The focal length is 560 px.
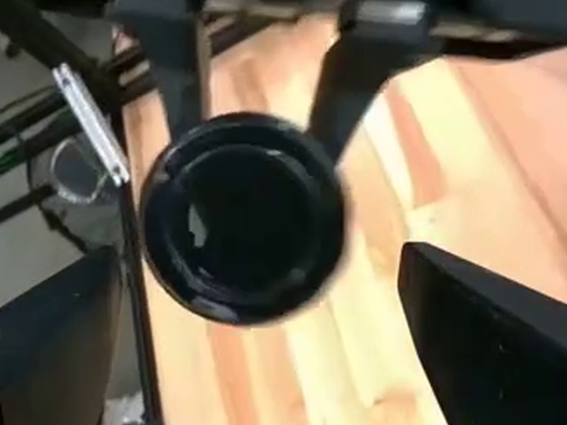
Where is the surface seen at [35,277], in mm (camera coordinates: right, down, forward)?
(-828, 218, 1802)

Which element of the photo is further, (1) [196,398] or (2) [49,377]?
(1) [196,398]

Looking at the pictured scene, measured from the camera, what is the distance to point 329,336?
1.632 ft

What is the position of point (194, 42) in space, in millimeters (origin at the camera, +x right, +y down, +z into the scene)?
(-28, -53, 169)

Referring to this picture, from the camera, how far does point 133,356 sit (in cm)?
56.3

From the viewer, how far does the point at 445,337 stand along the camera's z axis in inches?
3.98

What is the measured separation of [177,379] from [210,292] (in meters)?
0.468

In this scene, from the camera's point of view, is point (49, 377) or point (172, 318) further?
point (172, 318)

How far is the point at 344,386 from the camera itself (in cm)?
47.8

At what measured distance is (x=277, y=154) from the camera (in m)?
0.108

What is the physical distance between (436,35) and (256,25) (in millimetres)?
498

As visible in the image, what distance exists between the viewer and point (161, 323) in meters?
0.568

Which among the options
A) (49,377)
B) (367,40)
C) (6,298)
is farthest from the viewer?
(6,298)

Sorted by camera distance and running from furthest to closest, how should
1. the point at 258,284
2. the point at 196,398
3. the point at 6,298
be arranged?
1. the point at 6,298
2. the point at 196,398
3. the point at 258,284

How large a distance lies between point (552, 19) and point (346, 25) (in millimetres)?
57

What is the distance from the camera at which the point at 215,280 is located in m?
0.103

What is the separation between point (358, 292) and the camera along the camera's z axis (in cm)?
50.1

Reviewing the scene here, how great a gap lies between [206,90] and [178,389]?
1.342 feet

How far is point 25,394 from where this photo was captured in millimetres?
63

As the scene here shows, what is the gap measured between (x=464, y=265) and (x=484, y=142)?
430 mm

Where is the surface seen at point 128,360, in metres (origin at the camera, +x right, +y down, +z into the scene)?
(-0.158, 0.150, 0.565)

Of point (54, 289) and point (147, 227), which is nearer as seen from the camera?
point (54, 289)

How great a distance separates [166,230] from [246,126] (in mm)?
26
